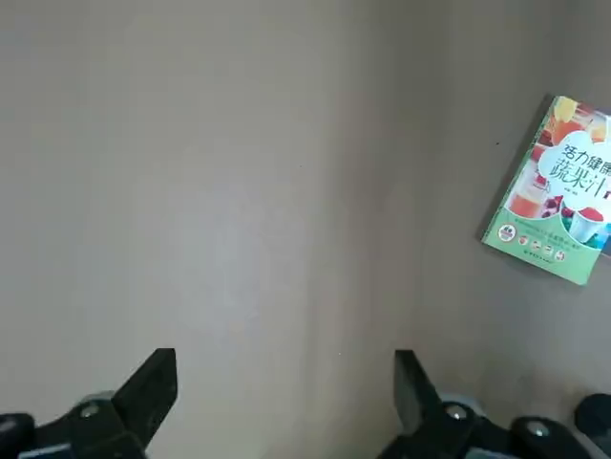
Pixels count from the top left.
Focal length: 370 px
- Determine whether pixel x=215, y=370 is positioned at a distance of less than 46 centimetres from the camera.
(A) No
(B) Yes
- A
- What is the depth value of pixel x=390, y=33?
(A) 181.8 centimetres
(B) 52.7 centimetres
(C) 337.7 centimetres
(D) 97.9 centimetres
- B
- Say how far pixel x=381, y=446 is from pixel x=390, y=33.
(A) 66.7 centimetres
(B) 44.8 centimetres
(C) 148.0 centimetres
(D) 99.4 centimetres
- A
